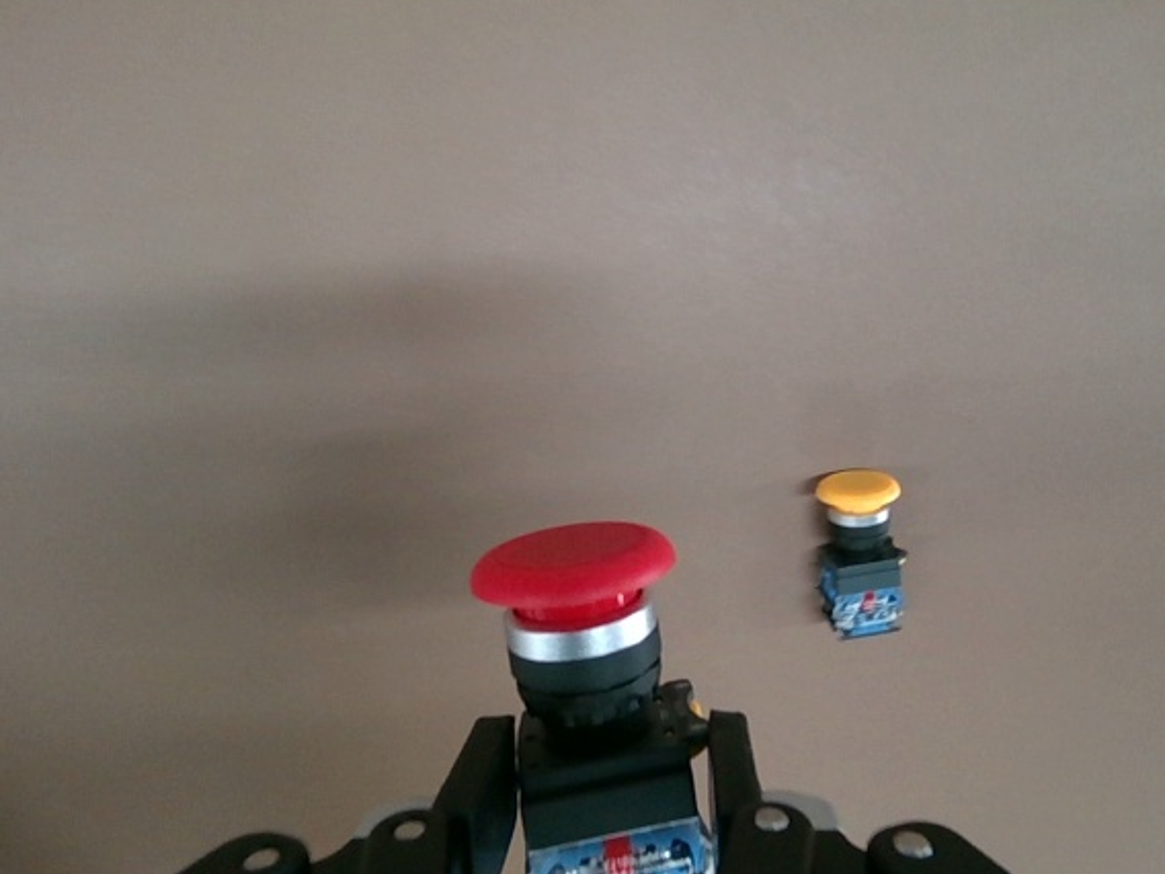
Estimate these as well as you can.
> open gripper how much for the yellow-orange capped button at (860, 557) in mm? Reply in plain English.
The width of the yellow-orange capped button at (860, 557) is 40 millimetres.
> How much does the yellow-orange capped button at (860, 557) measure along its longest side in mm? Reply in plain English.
The estimated length of the yellow-orange capped button at (860, 557) is 81 millimetres.
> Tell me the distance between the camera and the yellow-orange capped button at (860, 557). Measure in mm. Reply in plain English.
The yellow-orange capped button at (860, 557) sits 381 millimetres from the camera.
